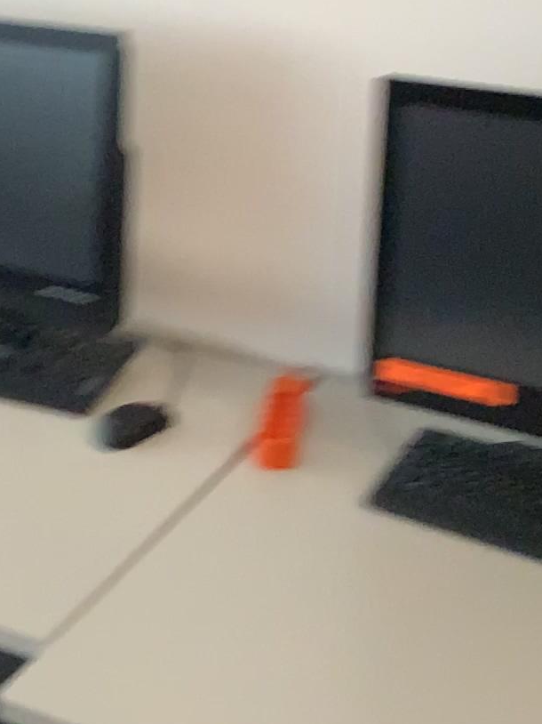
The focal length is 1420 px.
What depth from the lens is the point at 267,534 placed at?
1.56m

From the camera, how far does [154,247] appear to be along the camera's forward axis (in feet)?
6.65

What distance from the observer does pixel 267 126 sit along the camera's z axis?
1.92 m

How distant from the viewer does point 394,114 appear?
180cm

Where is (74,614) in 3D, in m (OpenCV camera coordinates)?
(-0.20, 0.25, 1.43)

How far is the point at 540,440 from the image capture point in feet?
5.60

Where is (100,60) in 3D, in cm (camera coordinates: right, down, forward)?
(-22, -38, 177)

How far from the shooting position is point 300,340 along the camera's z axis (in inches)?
78.3

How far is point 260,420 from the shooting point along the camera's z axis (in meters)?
1.80

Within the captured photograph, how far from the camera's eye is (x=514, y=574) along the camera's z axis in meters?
1.50

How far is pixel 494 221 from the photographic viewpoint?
1.59 m
